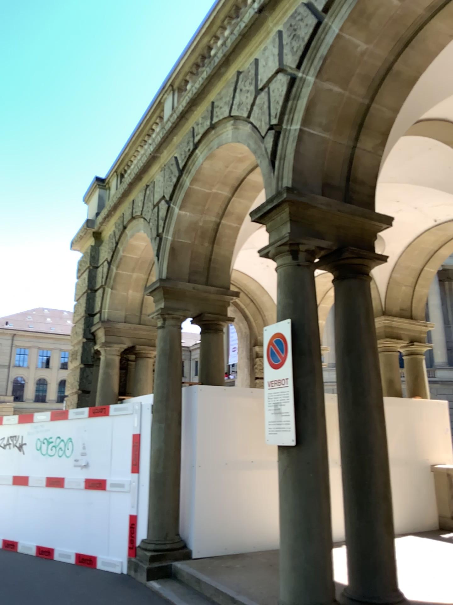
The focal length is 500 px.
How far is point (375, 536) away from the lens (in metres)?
4.08

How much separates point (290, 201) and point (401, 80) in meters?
1.63

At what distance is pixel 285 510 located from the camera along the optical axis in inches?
154

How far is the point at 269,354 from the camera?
166 inches

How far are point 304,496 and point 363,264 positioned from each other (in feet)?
6.97

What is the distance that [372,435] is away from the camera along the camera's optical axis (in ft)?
14.0

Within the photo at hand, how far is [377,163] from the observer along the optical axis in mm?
4957

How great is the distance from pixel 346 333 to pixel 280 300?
75cm

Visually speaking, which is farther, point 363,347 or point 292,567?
point 363,347

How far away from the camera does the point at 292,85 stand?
4.60m

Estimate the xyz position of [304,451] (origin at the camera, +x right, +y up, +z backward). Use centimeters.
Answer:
(60, -118, -393)

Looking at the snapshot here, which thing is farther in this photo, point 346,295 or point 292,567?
point 346,295

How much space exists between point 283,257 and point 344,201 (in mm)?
941

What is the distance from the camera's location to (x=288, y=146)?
459 cm

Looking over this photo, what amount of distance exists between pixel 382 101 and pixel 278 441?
3311 millimetres

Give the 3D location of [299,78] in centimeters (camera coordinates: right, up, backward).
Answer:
(65, 201, -453)

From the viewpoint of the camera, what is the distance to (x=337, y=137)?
15.5 ft

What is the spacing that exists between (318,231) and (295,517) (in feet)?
8.03

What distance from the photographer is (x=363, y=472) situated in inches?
166

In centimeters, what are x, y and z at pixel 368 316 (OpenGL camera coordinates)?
(130, -15, -462)
